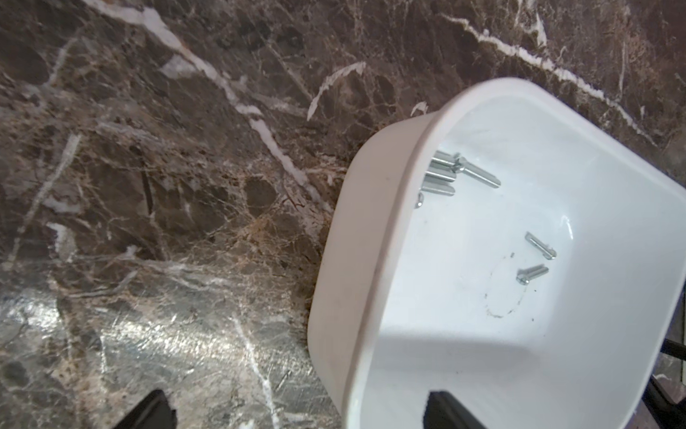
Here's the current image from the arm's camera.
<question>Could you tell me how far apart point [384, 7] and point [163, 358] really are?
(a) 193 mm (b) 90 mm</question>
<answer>a</answer>
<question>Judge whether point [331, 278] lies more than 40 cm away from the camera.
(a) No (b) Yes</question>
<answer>a</answer>
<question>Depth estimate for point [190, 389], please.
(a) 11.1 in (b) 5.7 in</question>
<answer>b</answer>
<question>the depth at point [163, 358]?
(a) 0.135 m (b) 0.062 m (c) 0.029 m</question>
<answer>a</answer>
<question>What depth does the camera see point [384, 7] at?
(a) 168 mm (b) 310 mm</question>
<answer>a</answer>
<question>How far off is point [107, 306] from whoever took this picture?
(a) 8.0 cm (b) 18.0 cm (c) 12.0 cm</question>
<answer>c</answer>
